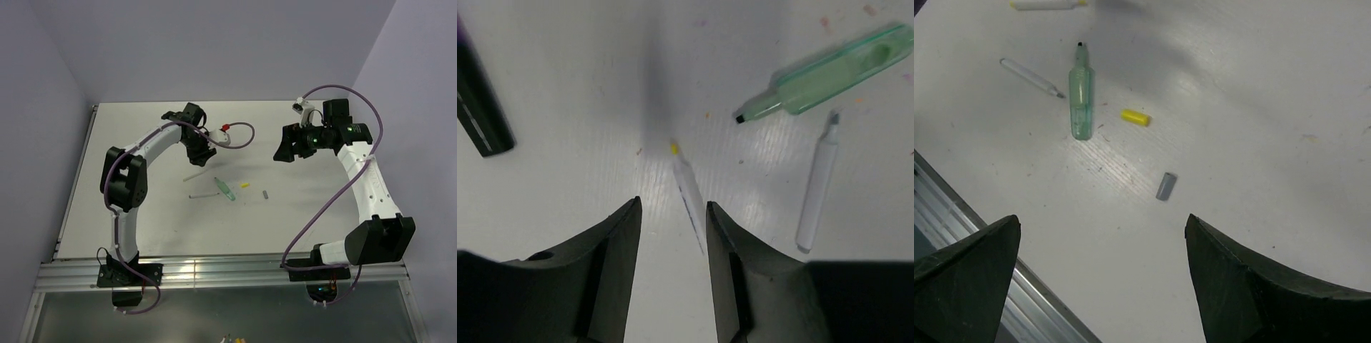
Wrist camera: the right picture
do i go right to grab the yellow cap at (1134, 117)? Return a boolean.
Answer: true
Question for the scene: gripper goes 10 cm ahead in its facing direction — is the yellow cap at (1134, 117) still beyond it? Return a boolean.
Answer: true
